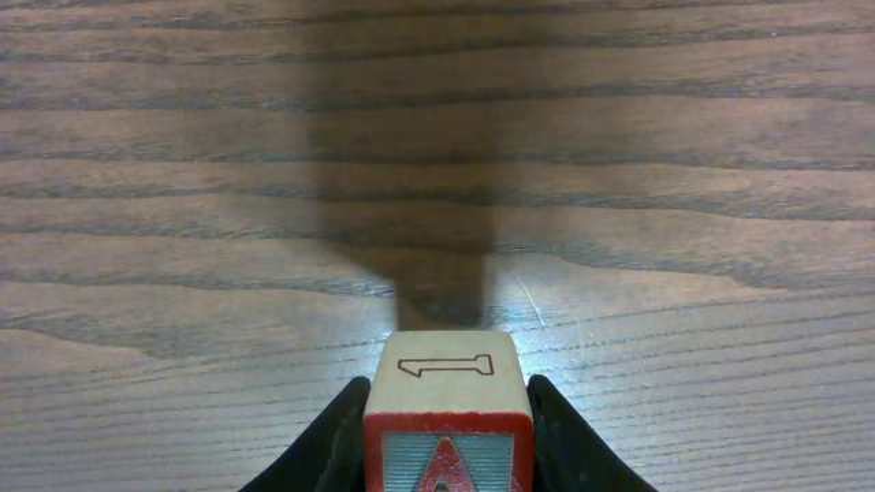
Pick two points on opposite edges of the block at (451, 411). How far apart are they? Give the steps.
Real size ≈ 2.8 cm
Endpoints: (365, 411), (531, 411)
Apparent size = 531 - 365 = 166 px
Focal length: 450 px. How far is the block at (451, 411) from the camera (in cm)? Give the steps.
Distance from the camera = focal length * real size / apparent size = 450 * 2.8 / 166 = 7.6 cm
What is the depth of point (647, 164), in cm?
11.8
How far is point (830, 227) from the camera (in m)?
0.123
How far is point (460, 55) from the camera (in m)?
0.110
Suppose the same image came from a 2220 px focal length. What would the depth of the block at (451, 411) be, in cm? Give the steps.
Distance from the camera = focal length * real size / apparent size = 2220 * 2.8 / 166 = 37.4 cm
